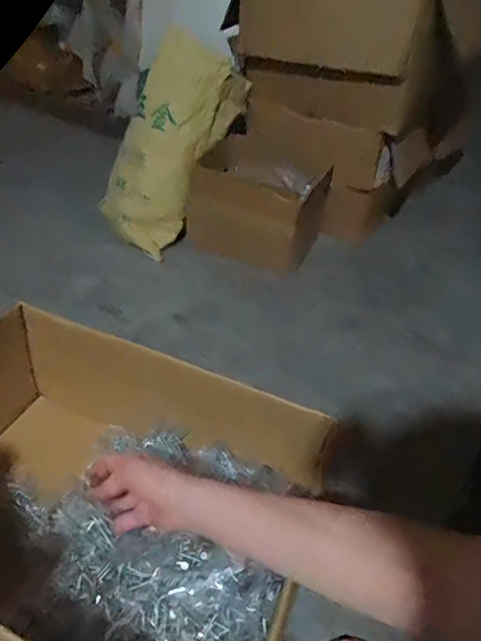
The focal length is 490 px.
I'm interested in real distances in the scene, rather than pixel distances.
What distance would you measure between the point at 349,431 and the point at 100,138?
4.869ft

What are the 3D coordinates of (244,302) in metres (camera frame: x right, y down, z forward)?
(0.008, -0.040, 1.090)

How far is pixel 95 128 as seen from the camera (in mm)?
1801

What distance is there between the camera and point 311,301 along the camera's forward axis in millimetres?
1076

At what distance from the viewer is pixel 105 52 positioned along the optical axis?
166.8 cm

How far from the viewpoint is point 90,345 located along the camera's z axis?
75.0cm

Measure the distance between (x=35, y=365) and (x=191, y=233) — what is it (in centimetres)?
57.8

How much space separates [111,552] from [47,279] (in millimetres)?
751

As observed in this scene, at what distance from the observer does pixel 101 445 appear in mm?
811

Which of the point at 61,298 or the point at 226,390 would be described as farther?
the point at 61,298

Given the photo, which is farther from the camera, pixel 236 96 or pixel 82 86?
pixel 82 86

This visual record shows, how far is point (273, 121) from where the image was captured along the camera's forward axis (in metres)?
1.282

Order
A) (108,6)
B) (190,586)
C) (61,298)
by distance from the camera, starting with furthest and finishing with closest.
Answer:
(108,6) > (61,298) > (190,586)

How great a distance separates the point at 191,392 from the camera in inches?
27.81

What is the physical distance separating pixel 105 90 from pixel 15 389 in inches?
50.73

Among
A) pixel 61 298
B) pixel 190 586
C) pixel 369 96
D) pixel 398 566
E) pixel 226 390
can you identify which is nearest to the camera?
pixel 398 566

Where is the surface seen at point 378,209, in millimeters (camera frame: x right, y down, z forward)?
(389, -312, 1369)

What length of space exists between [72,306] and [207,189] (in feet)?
1.405

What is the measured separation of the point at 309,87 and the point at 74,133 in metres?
1.017

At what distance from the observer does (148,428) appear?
2.614ft

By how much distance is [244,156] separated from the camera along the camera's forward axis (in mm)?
1424

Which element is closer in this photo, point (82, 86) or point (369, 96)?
point (369, 96)

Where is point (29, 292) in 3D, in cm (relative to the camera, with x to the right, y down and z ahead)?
(-49.6, -6.6, 114.3)
